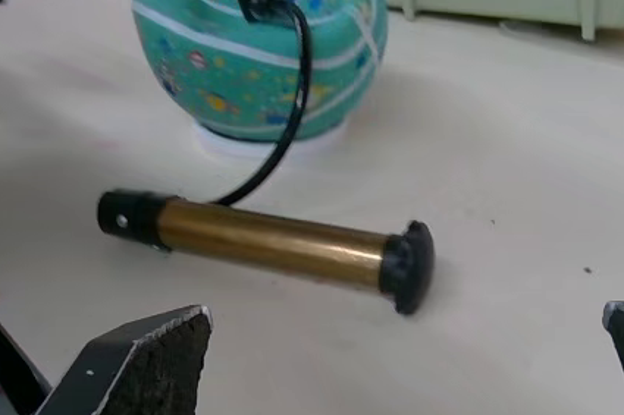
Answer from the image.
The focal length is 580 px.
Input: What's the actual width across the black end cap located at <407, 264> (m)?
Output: 0.025 m
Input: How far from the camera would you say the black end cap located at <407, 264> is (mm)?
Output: 278 mm
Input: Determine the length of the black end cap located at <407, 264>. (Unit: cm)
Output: 4.6 cm
